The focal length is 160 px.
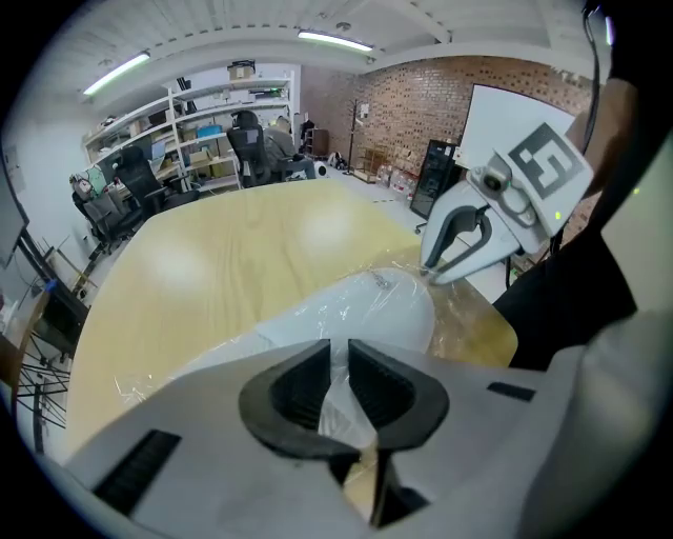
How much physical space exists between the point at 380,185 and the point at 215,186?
10.185 ft

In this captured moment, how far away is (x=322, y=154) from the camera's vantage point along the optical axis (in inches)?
186.08

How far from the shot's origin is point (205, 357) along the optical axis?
0.11m

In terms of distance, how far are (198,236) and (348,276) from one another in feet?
0.95

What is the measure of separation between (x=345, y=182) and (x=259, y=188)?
2.92 meters

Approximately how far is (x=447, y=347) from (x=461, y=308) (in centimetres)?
5.2

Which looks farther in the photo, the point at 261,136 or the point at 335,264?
the point at 261,136

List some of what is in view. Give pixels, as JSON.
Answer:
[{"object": "plastic bag", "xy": [340, 405]}, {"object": "white shoe", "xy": [368, 308]}]

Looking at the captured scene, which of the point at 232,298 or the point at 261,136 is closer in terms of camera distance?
the point at 232,298

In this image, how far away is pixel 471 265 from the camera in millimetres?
127

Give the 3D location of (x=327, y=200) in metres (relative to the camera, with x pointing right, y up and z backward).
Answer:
(-0.022, 0.152, -0.360)

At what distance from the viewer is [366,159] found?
3058mm

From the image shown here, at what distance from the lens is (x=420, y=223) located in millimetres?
1921

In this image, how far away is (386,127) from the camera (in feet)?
8.03

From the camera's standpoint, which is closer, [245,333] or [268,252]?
[245,333]

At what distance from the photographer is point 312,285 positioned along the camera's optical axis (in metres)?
0.18

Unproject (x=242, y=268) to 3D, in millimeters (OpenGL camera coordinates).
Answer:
(-124, -6, -190)

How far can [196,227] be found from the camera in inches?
10.29
